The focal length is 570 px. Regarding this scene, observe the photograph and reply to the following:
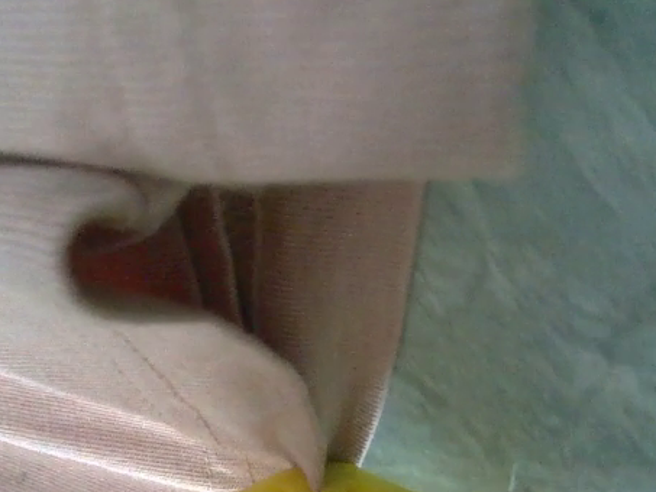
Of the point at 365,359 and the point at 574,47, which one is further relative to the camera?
the point at 365,359

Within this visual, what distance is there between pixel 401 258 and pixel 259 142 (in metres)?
0.022

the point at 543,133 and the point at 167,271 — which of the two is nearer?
the point at 543,133

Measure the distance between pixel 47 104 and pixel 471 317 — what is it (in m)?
0.057

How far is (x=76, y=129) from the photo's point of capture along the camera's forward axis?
0.067 m

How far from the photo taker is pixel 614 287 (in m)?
0.063

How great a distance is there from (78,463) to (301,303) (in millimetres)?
76

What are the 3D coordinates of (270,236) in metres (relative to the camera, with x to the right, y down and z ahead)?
(-0.007, -0.001, 0.073)

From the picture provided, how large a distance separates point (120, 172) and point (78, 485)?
0.084 meters

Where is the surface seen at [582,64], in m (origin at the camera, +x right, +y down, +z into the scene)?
(0.024, -0.017, 0.054)

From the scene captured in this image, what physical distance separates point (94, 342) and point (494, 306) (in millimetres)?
60

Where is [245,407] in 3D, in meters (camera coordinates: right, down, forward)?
(-0.013, 0.025, 0.085)

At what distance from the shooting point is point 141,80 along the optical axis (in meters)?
0.062

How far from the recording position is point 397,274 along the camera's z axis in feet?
0.228

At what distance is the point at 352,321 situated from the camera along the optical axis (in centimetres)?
7.4

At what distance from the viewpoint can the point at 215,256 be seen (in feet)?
0.249

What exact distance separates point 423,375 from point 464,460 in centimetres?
1.6

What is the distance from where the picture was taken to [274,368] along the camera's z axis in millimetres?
78

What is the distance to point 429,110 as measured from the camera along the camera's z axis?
0.188 ft

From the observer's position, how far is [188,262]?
7.8 centimetres

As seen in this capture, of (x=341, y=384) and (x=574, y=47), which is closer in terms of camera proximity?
(x=574, y=47)
